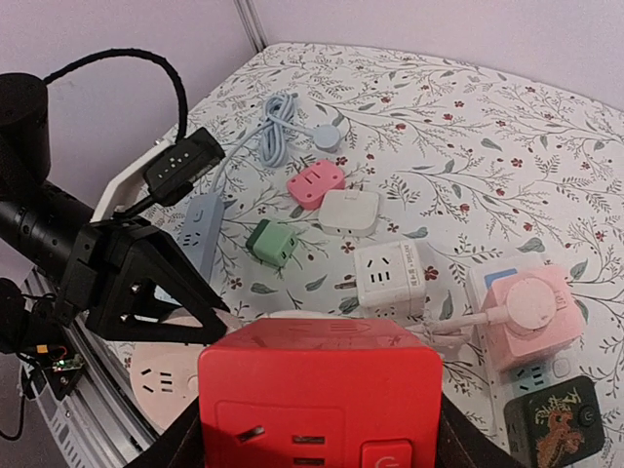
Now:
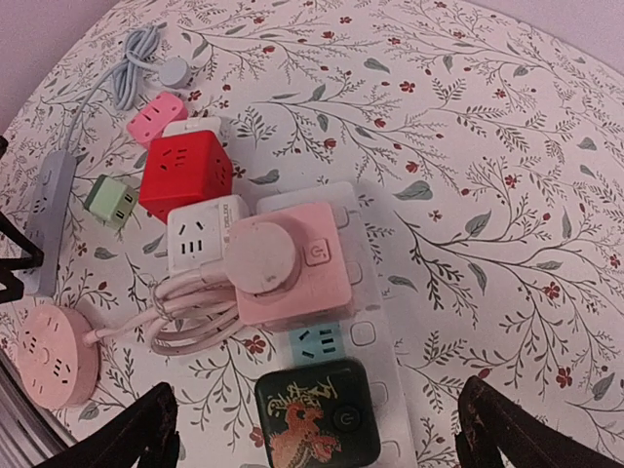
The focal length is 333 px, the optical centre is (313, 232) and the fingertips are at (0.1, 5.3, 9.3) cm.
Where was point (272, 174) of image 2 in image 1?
[421, 230]
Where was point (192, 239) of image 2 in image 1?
[380, 271]
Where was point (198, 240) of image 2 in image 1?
[385, 271]
